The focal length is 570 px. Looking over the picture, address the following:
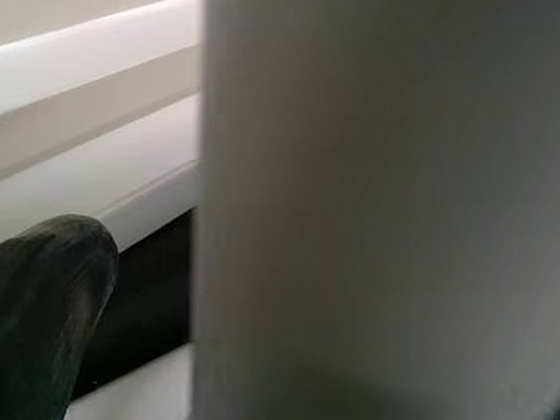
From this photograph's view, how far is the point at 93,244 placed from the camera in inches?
3.43

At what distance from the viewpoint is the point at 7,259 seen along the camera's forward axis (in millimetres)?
71

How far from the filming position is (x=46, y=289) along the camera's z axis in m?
0.071

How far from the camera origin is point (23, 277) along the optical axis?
0.224 ft

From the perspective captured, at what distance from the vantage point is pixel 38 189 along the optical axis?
17.9cm

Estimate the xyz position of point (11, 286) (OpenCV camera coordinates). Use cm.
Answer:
(-3.2, 0.9, 6.6)

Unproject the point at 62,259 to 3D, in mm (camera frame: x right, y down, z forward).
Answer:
(-30, 7, 77)

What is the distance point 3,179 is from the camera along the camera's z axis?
18.0 cm

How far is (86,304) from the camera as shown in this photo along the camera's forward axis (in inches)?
3.19

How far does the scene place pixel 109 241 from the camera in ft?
0.309

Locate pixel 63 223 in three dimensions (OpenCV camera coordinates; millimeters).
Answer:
(-34, 2, 87)

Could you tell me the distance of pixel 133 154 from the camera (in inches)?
8.26
